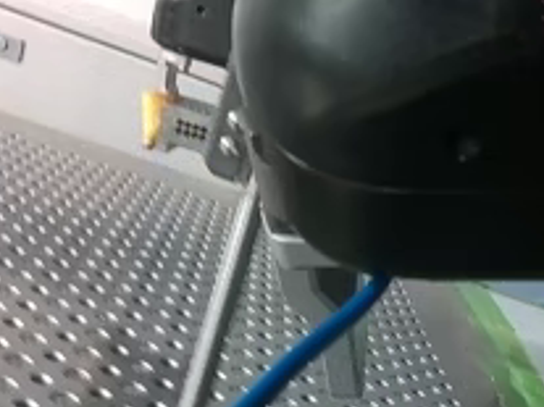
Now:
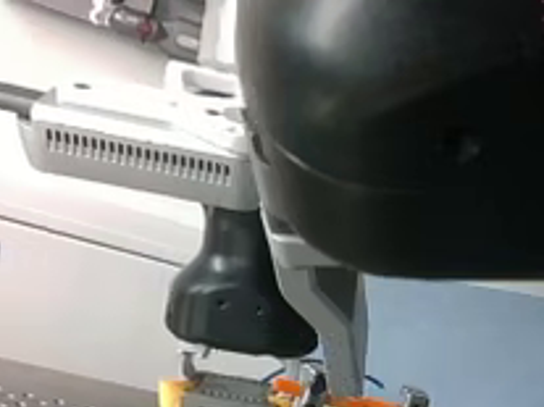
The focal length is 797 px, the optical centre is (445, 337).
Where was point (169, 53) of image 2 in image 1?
out of view
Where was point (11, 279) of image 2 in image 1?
[37, 81]
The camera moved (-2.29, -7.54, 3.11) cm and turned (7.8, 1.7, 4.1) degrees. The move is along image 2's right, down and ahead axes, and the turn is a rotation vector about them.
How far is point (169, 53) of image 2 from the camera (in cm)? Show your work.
Match in image 1: out of view, so can't triangulate
Estimated depth ≈ 117.4 cm
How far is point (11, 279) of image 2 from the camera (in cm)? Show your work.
Match in image 1: (37, 81)
Lens distortion: small
Corrected for the turn = (37, 81) rotated by (-7.8, -1.7, -4.1) degrees = (7, 223)
Shift in y = 223 − 279 = -56 px
Pixels from centre = 223 − 337 = -114 px
Depth = (focal length × move down − pixels from centre × move ahead) ÷ shift = (797 × (-7.54) − (-114) × 3.11) ÷ (-56) = (-6009.38 − (-354.54)) ÷ (-56) = -5654.84 ÷ (-56) = 101.0 cm
